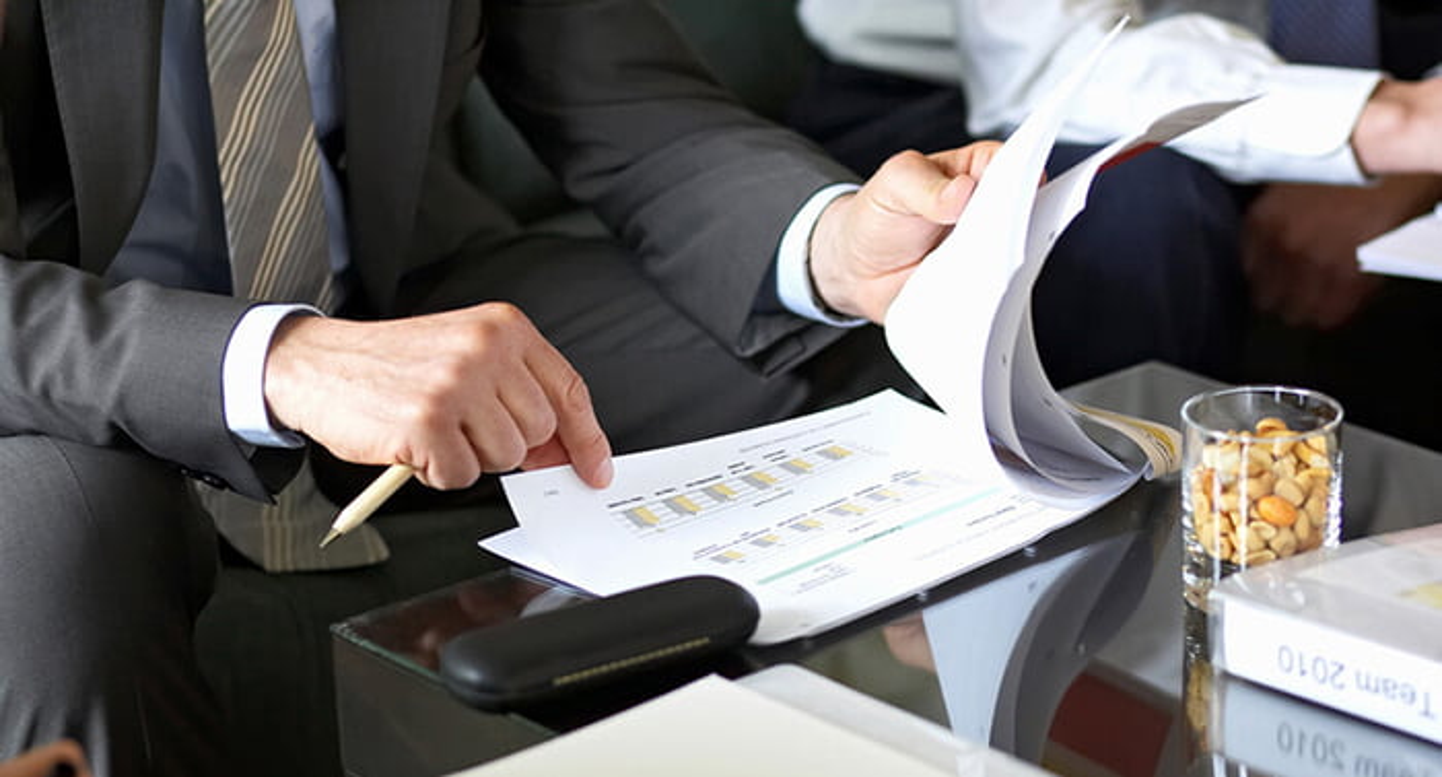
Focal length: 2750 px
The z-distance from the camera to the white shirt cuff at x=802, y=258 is 1.63 meters.
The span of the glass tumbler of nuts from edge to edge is 0.08 meters.
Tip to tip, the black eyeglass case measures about 0.13 meters.
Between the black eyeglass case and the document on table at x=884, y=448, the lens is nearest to the black eyeglass case.
